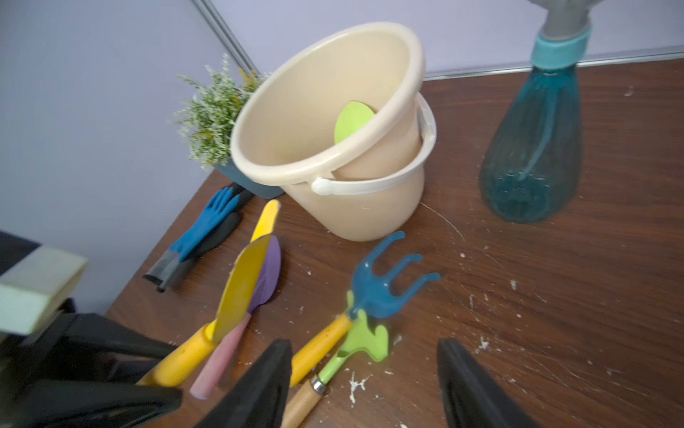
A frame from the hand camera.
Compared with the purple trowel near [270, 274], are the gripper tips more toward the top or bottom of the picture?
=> Bottom.
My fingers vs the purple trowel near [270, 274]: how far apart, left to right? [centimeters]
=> Left by 13.7 cm.
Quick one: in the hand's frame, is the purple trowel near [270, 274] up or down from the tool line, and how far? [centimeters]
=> Down by 16.4 cm.
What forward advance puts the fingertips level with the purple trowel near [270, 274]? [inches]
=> Around 9.5 in.
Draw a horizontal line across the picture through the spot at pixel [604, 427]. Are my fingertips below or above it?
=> Above.
